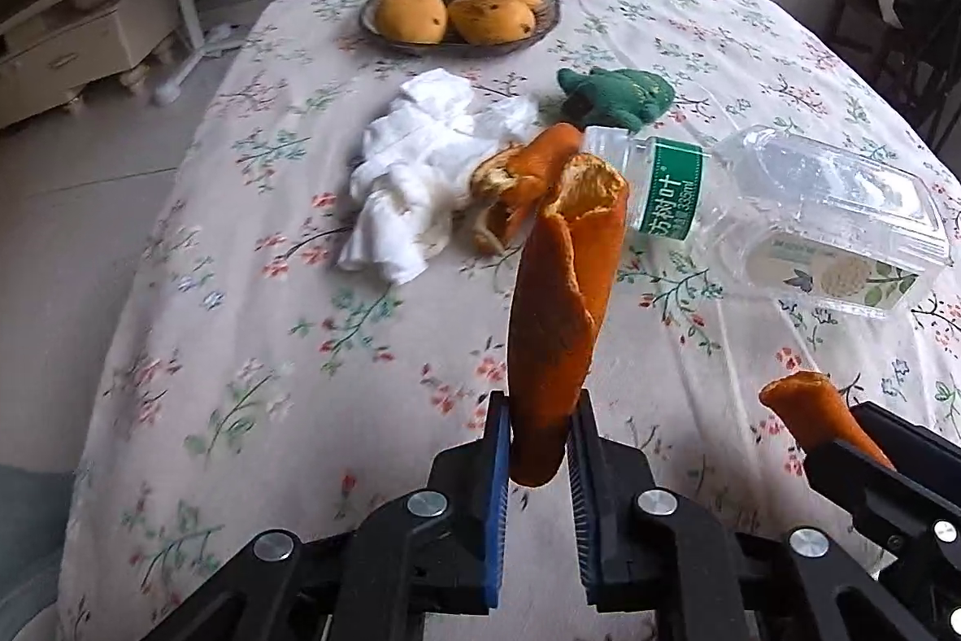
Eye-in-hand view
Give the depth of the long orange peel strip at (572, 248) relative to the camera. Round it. 0.10 meters
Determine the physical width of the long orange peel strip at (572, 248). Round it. 0.02 meters
